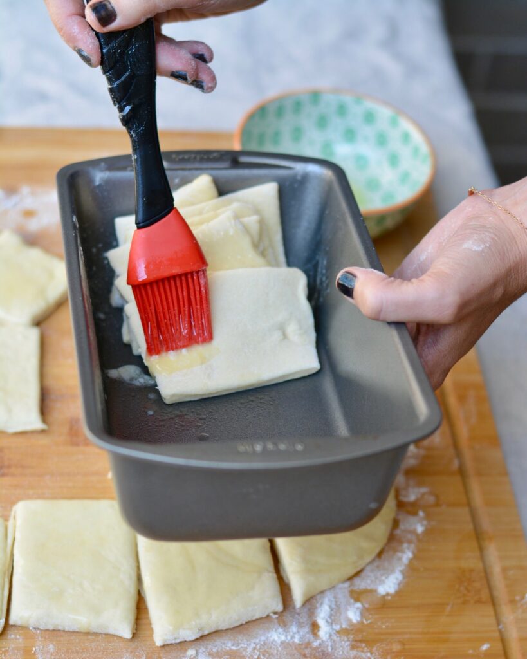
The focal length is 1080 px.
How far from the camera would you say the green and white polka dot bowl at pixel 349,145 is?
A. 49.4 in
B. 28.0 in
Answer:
B
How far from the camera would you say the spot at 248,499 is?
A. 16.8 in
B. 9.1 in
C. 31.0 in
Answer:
A
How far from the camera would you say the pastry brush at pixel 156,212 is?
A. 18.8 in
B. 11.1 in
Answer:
A
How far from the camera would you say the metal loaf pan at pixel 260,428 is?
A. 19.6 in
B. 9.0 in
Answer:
A
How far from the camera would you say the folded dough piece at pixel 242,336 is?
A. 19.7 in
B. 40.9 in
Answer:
A
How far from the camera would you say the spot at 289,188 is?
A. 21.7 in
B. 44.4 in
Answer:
A
